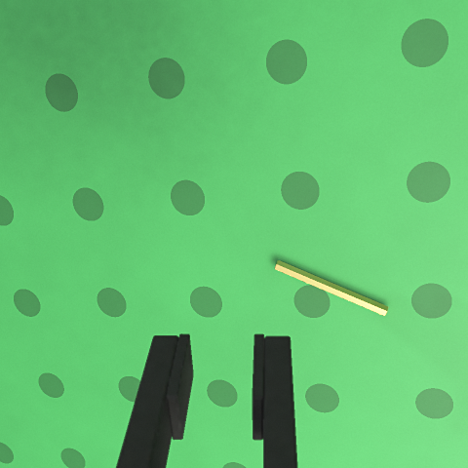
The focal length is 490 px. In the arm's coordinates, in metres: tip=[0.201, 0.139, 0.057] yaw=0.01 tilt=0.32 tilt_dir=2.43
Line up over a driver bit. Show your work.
Driver bit: at (331, 288)
Going straight down, the gripper lands at: (298, 229)
Offset right in the image: about 0.016 m
Offset up in the image: about -0.023 m
Image right, in the arm's axes = (cos(yaw), sin(yaw)) = (cos(0.01), sin(0.01)) = (1.000, 0.010)
Image up, in the arm's axes = (-sin(yaw), cos(yaw)) = (-0.010, 1.000)
Move = offset right * image right + offset up * image up = 0.016 * (1.000, 0.010) + (-0.023) * (-0.010, 1.000) = (0.016, -0.023) m
Target = tip + move = (0.201, 0.139) + (0.016, -0.023) = (0.217, 0.116) m
Length of the move = sqrt(0.016^2 + (-0.023)^2) = 0.028 m
Lined up to begin with (within 0.02 m)? 0.028 >= 0.02, so no
